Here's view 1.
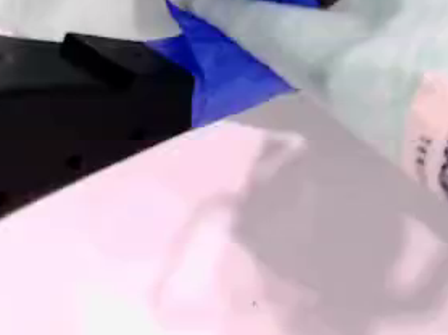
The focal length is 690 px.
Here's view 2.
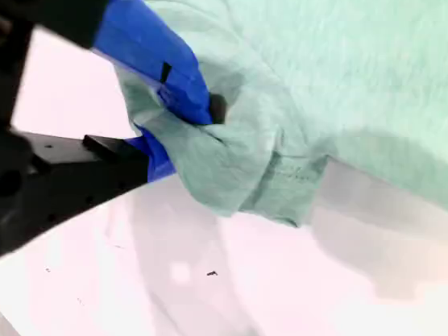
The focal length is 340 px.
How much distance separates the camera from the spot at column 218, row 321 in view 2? 13.5 cm
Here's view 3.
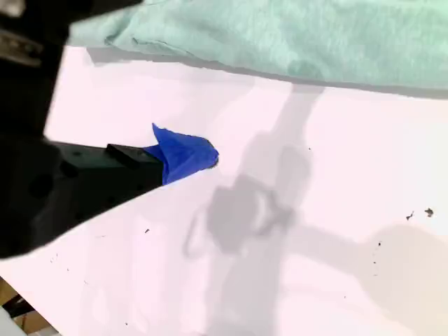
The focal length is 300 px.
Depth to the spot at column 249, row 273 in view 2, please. 12.6 cm
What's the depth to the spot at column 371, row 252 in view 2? 10.2 cm
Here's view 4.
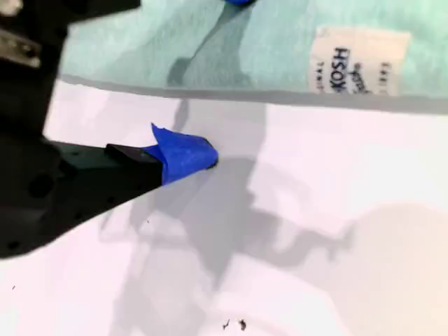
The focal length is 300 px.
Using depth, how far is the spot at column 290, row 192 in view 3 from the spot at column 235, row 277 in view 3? 6.5 cm
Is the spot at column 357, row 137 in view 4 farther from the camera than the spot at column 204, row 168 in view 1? No
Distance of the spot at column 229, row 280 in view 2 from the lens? 13.1 cm
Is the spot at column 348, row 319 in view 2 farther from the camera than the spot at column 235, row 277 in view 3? No
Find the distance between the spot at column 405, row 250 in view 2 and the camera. 9.6 cm
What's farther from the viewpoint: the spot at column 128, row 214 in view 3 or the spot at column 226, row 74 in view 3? The spot at column 128, row 214 in view 3
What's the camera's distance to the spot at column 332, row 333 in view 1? 15.8 cm
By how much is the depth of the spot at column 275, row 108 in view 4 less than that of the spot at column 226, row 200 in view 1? 5.1 cm
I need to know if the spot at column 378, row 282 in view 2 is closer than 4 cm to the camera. No
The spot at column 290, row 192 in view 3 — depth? 16.0 cm
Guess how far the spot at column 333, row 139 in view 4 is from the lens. 11.6 cm
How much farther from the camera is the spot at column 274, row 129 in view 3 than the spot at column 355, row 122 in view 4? 5.5 cm
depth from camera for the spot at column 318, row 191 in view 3 15.3 cm
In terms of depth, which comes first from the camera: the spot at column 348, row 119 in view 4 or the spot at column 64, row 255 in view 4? The spot at column 348, row 119 in view 4
